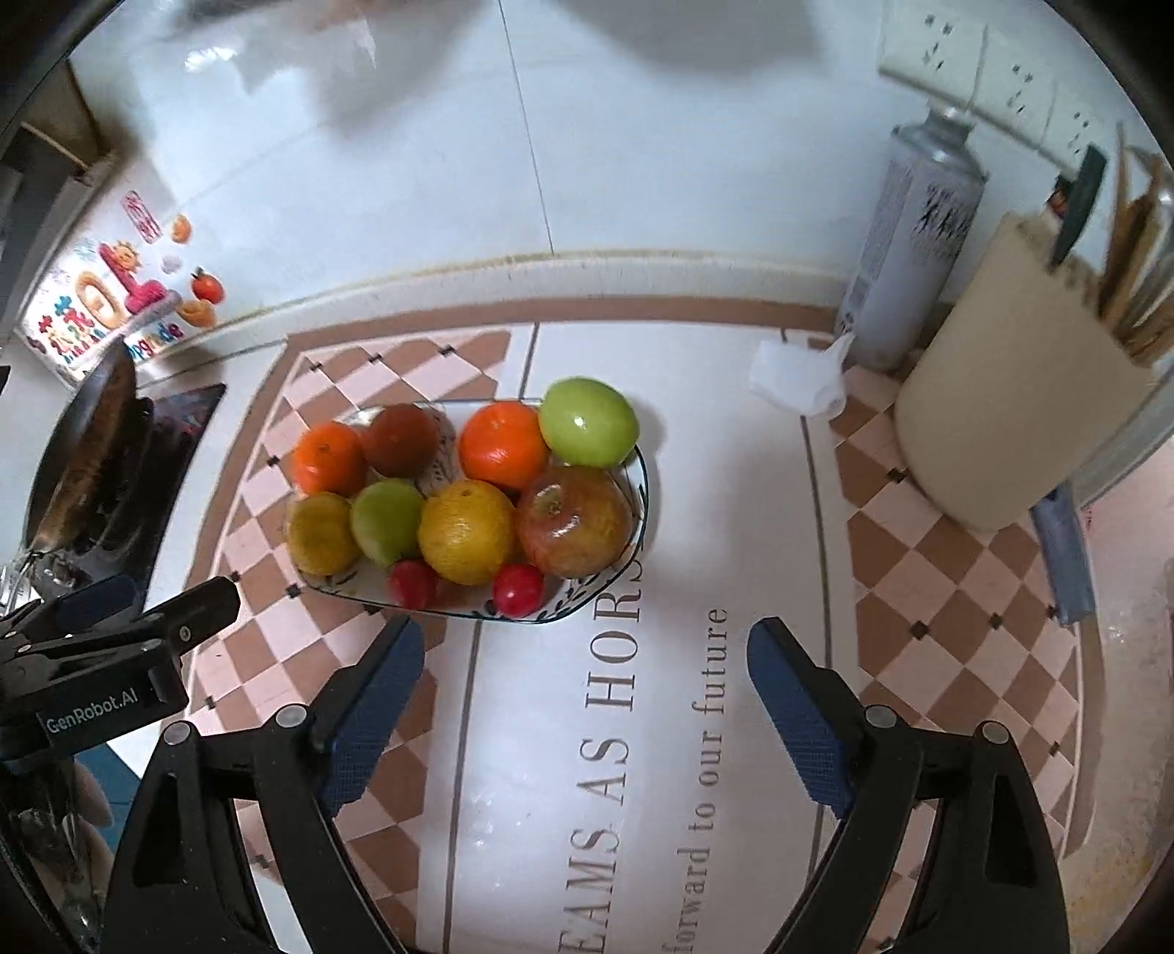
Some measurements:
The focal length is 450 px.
> Toward the spray can near (907, 279): must the red apple near (572, 514) shift left or right in the frame?
Right
> Which way, up or down in the image, would the spray can near (907, 279) have to slide to end up at the red apple near (572, 514)?
Down
> Is the width of the red apple near (572, 514) smaller than 9 cm? True or false?
True
